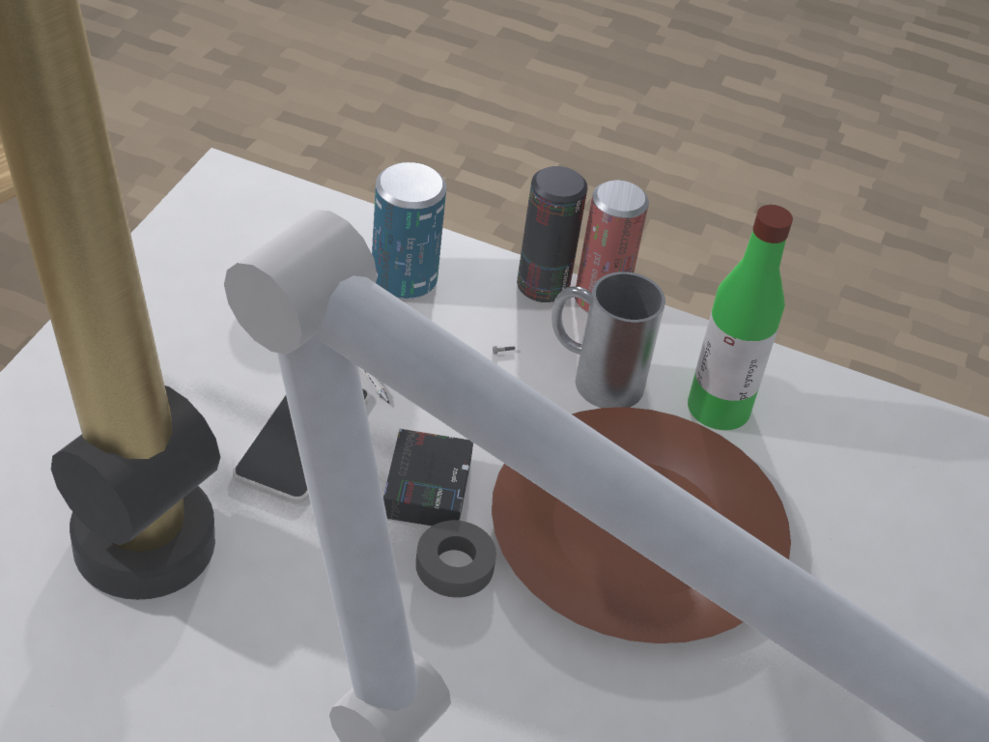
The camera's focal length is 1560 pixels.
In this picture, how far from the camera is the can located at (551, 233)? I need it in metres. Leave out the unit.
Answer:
1.46
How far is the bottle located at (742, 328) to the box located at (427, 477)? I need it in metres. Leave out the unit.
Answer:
0.30
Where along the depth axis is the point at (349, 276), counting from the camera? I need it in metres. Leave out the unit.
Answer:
0.78
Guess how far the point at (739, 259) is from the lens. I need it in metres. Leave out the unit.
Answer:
3.01
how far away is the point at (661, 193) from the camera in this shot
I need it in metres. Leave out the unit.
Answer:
3.12
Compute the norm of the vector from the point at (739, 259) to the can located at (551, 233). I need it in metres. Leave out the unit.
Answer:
1.60
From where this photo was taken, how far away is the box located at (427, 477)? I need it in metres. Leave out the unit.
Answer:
1.33
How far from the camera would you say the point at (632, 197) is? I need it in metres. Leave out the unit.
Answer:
1.45
